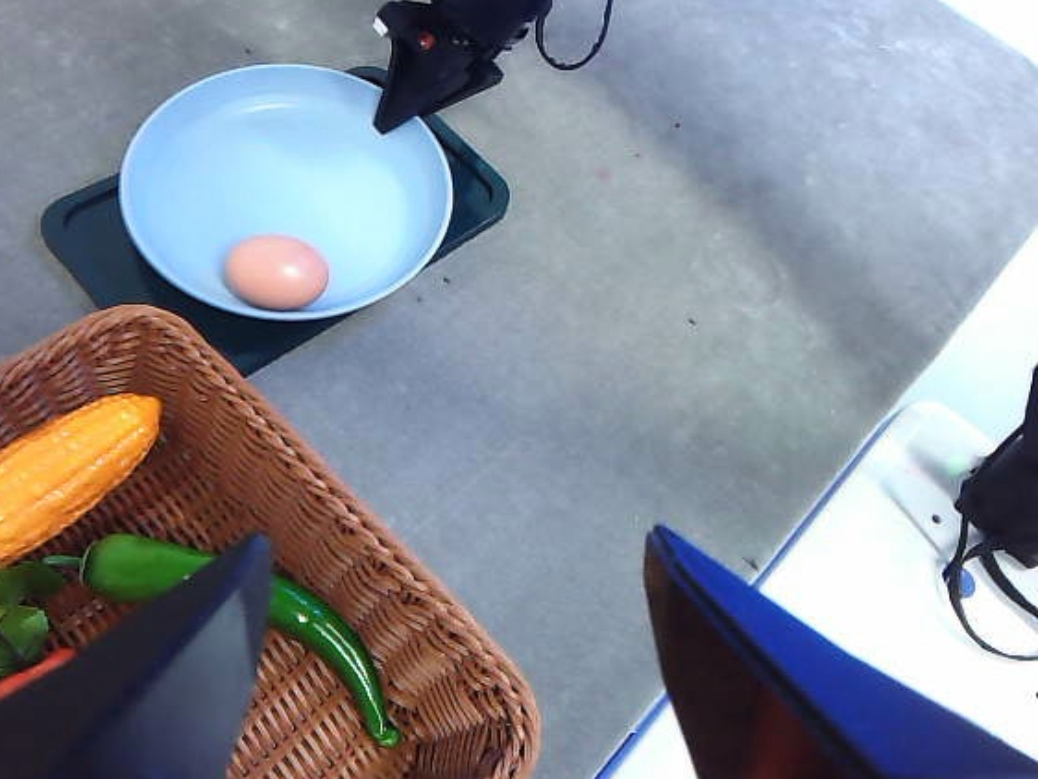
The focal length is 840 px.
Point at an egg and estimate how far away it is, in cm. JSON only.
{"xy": [276, 272], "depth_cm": 48.0}
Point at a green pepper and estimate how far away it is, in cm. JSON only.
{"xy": [124, 567], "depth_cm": 37.4}
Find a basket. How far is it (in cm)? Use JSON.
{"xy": [228, 471], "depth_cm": 42.5}
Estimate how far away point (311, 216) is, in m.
0.55
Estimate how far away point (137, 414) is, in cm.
41.2
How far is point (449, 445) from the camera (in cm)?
48.5
